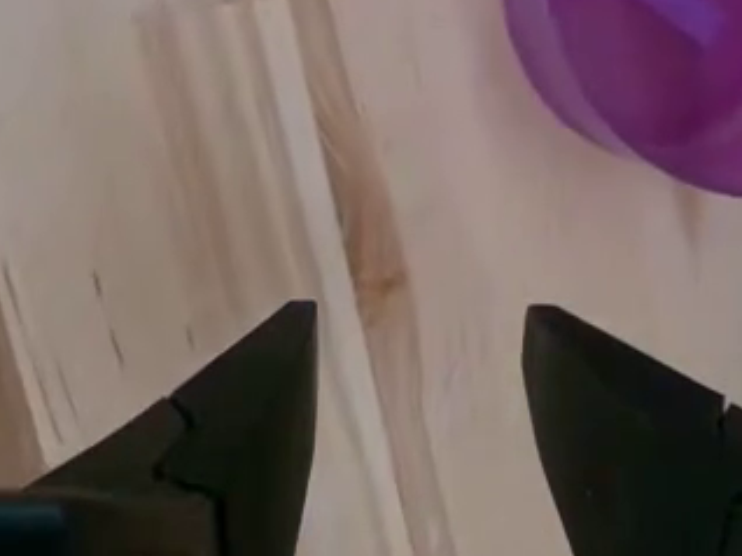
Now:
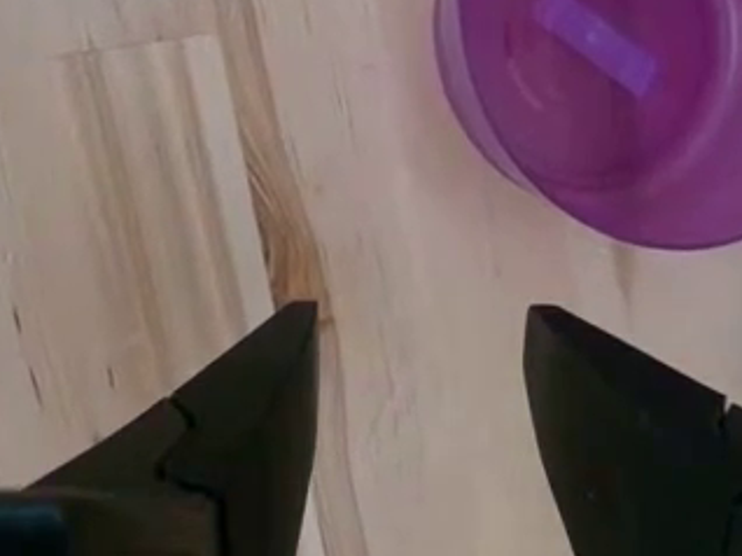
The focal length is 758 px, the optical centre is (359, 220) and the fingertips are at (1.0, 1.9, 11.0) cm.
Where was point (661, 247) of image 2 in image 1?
[731, 194]
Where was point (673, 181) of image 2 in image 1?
[740, 129]
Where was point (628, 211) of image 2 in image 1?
[697, 158]
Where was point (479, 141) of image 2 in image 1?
[550, 92]
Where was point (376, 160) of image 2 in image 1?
[446, 114]
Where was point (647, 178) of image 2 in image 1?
[715, 126]
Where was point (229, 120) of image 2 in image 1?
[299, 79]
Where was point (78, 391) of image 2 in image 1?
[159, 355]
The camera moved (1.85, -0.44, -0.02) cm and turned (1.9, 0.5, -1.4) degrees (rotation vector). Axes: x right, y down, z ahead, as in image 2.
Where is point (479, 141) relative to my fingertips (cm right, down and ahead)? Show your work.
Match in image 1: (550, 92)
Lens distortion: small
With the camera's turn undone = (550, 92) rotated by (-1.9, -0.5, 1.4) degrees = (545, 123)
Shift in x = 545 − 479 = 66 px
Pixels from centre = 545 − 359 = 186 px
Depth = (focal length × move right − pixels from centre × move ahead) ÷ shift = (758 × 1.85 − 186 × (-0.02)) ÷ 66 = (1402.3 − (-3.72)) ÷ 66 = 1406.02 ÷ 66 = 21.3 cm
Right of the camera = (x − centre x) × depth ÷ focal length = (479 − 359) × 21.3 ÷ 758 = 3.4 cm
Down from the camera = (y − centre y) × depth ÷ focal length = (141 − 220) × 21.3 ÷ 758 = -2.2 cm
From the fingertips = (right, down, depth) − fingertips = (3.4, -2.2, 21.3) − (1.0, 1.9, 11.0) = (2.4, -4.1, 10.3) cm
If I closed now, would that point be between the fingertips? no
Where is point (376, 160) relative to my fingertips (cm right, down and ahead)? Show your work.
Match in image 1: (446, 114)
Lens distortion: small
With the camera's turn undone = (446, 114) rotated by (-1.9, -0.5, 1.4) degrees = (441, 142)
Shift in x = 441 − 376 = 65 px
Pixels from centre = 441 − 359 = 82 px
Depth = (focal length × move right − pixels from centre × move ahead) ÷ shift = (758 × 1.85 − 82 × (-0.02)) ÷ 65 = (1402.3 − (-1.64)) ÷ 65 = 1403.94 ÷ 65 = 21.6 cm
Right of the camera = (x − centre x) × depth ÷ focal length = (376 − 359) × 21.6 ÷ 758 = 0.5 cm
Down from the camera = (y − centre y) × depth ÷ focal length = (160 − 220) × 21.6 ÷ 758 = -1.7 cm
From the fingertips = (right, down, depth) − fingertips = (0.5, -1.7, 21.6) − (1.0, 1.9, 11.0) = (-0.5, -3.6, 10.6) cm
If I closed now, would that point be between the fingertips? no
